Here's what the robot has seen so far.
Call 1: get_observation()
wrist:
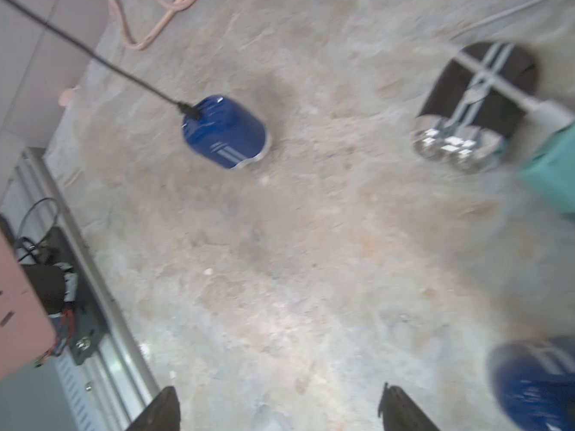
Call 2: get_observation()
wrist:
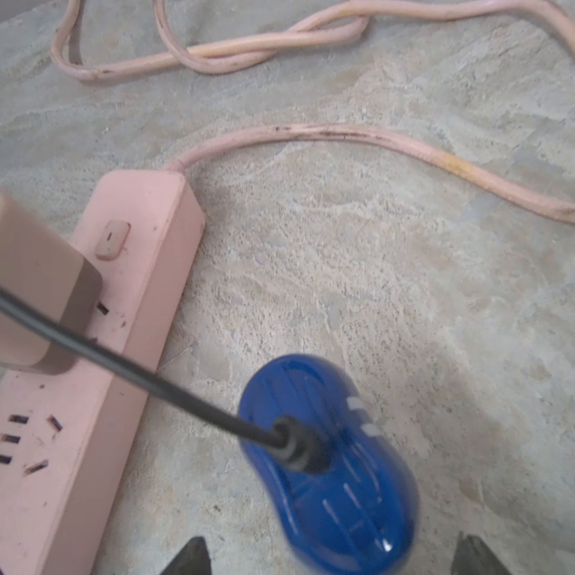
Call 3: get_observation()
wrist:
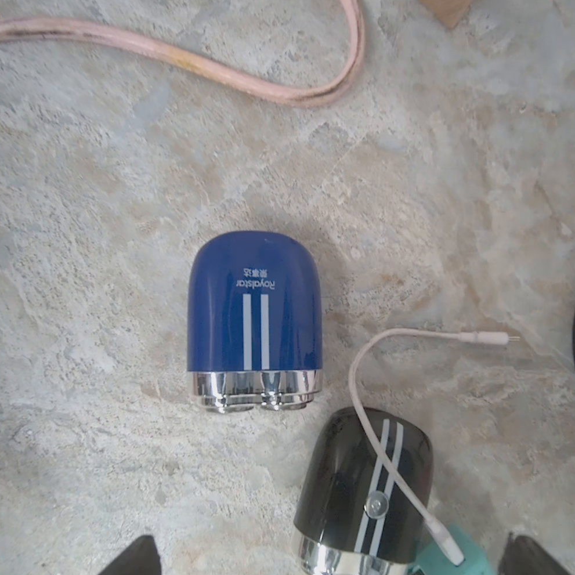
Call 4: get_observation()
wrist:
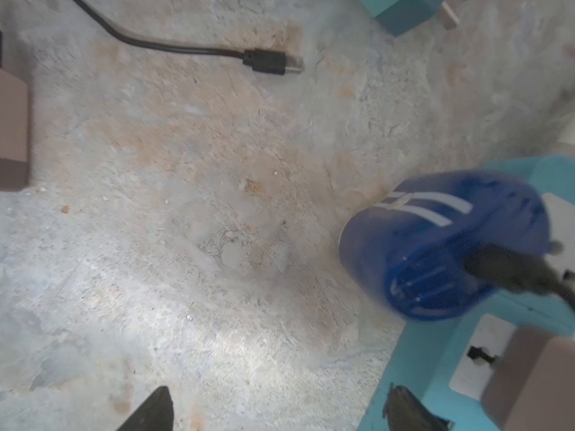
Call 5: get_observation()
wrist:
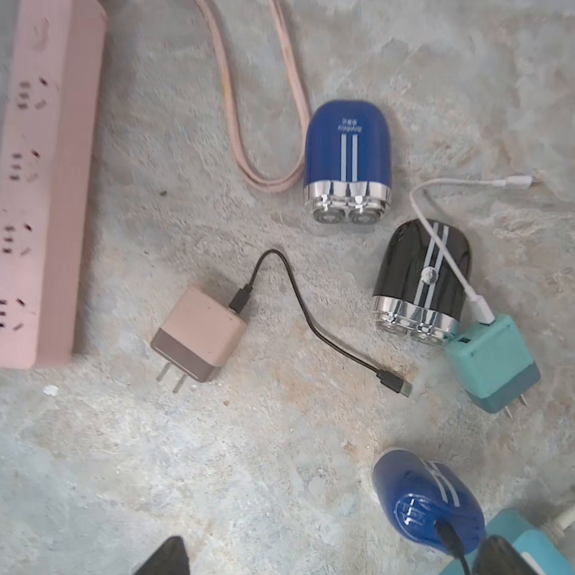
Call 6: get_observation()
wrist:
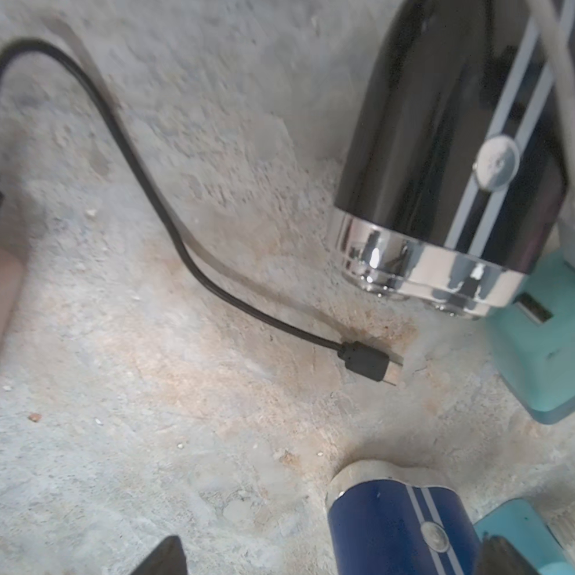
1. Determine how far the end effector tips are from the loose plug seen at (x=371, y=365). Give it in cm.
5.8 cm
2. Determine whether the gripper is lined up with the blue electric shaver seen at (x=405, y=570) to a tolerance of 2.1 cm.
no
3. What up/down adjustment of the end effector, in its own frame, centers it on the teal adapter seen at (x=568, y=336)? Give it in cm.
up: 3.9 cm
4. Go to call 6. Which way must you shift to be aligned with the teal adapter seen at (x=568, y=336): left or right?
right
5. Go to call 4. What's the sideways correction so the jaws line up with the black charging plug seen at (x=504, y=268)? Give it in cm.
right: 5.5 cm
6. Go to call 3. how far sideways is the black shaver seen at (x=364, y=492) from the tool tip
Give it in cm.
right: 1.3 cm
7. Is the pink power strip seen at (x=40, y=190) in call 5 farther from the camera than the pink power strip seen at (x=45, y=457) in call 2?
yes
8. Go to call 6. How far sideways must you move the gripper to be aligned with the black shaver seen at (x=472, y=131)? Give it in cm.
right: 2.9 cm
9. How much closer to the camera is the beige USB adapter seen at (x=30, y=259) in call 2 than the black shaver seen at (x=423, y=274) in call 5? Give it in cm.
11.4 cm
